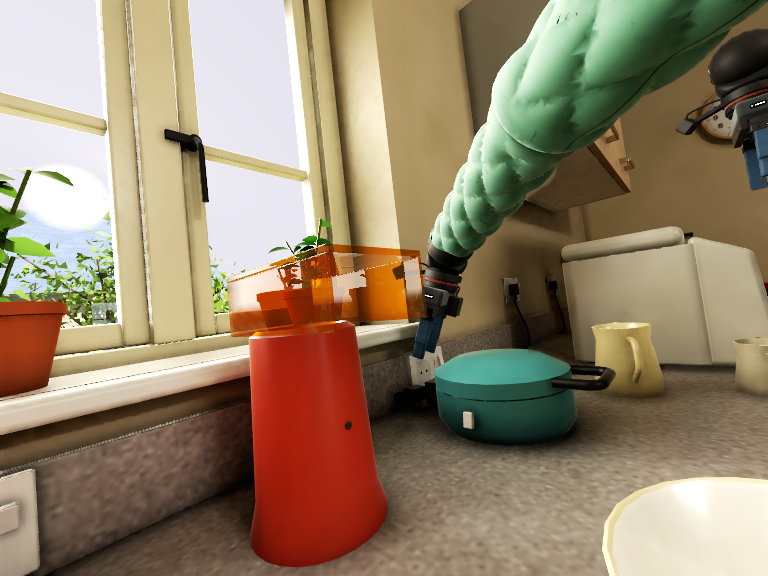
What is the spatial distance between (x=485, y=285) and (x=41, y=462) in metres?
0.973

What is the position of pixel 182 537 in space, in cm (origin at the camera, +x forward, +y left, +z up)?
(32.5, 20.1, -24.9)

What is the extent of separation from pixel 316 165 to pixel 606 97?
700mm

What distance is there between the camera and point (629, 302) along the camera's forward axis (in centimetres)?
75.6

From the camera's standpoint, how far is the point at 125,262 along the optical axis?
20.22 inches

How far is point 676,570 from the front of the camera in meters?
0.174

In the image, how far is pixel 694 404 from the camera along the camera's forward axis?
0.509 meters

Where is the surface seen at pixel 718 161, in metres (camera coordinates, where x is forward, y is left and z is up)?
(1.703, -1.750, 0.662)

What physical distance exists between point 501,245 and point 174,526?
3.595ft

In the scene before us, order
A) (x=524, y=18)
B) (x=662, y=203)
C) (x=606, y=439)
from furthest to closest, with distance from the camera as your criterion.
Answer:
(x=662, y=203)
(x=524, y=18)
(x=606, y=439)

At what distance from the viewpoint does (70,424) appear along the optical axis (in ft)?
1.073

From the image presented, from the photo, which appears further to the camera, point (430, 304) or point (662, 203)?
point (662, 203)

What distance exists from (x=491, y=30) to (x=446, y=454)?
4.010 ft

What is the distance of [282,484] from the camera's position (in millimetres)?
285

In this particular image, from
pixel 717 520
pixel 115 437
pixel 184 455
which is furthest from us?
pixel 184 455

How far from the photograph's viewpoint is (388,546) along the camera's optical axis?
28.2 centimetres

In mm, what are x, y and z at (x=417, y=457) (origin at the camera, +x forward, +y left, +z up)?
(437, -45, -228)

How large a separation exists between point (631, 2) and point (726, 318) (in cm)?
76.6

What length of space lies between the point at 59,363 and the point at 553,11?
25.85 inches

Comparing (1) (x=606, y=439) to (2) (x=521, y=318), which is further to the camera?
(2) (x=521, y=318)

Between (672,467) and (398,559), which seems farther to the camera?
(672,467)

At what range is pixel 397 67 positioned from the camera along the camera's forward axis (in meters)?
0.811

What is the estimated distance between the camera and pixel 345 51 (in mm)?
835
